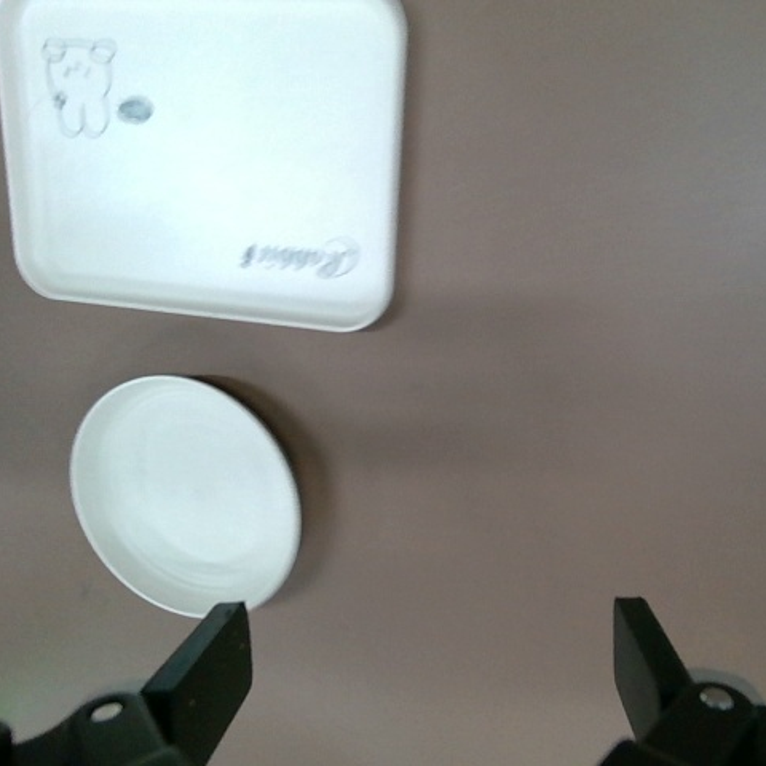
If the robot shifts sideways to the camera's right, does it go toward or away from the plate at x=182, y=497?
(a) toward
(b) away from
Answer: b
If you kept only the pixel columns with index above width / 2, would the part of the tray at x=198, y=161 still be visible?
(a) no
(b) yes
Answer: a
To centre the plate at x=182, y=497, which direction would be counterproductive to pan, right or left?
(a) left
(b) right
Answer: b
